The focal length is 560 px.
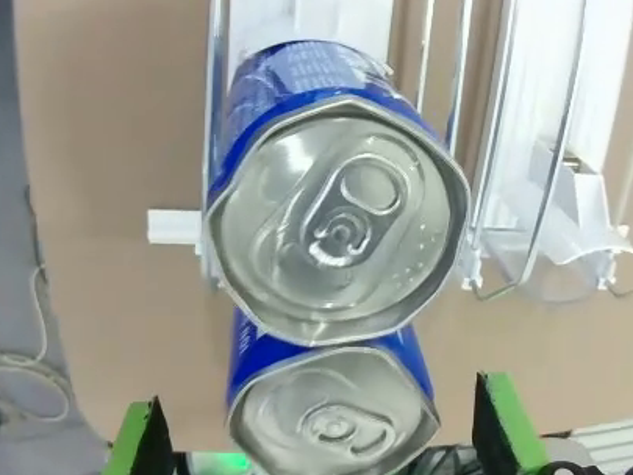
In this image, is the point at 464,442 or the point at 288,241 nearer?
the point at 288,241

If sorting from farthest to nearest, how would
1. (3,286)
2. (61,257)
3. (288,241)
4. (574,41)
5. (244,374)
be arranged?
(3,286) → (61,257) → (574,41) → (244,374) → (288,241)

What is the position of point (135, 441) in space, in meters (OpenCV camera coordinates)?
(-0.043, 0.048, 0.124)

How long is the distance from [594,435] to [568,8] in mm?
527

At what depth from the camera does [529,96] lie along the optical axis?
238 mm

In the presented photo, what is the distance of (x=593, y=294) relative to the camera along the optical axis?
0.302 metres

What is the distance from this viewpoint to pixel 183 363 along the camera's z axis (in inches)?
11.74

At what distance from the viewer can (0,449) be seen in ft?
5.104

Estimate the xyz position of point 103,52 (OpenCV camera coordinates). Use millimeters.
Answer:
(-90, -79, 221)

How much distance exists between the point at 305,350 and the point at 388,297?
22 millimetres

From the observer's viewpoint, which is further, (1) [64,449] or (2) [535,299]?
(1) [64,449]

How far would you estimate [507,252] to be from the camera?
259 mm

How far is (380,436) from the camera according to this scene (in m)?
0.137

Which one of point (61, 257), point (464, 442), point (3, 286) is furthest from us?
point (3, 286)

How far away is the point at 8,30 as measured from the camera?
3.357 feet

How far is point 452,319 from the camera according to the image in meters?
0.300

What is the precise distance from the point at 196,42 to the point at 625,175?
224 millimetres

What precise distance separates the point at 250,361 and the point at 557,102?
0.192 m

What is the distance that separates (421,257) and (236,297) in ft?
0.125

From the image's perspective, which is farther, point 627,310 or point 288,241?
point 627,310

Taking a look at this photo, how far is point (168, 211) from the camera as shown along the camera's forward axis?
0.256 m

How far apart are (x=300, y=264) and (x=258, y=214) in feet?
0.044

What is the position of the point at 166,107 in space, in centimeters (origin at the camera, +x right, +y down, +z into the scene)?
(-6.5, -5.7, 23.5)
